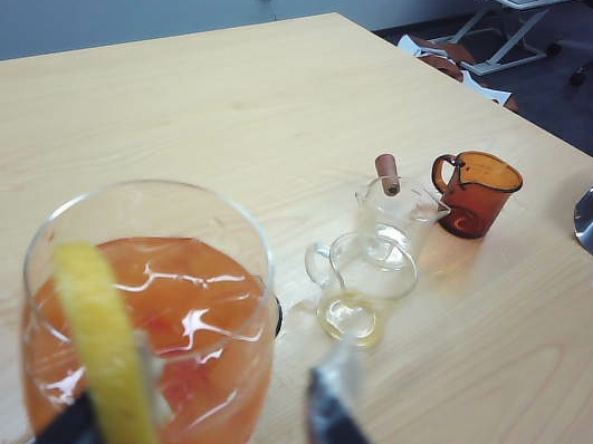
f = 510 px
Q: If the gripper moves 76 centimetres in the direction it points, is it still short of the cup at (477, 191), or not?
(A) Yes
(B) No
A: (B) No
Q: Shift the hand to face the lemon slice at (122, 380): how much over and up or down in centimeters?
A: left by 1.3 centimetres; up by 1.2 centimetres
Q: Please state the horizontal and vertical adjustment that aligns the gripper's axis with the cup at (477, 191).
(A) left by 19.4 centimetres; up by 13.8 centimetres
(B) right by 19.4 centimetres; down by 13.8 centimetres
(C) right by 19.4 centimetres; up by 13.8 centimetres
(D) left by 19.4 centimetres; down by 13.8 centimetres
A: (B) right by 19.4 centimetres; down by 13.8 centimetres
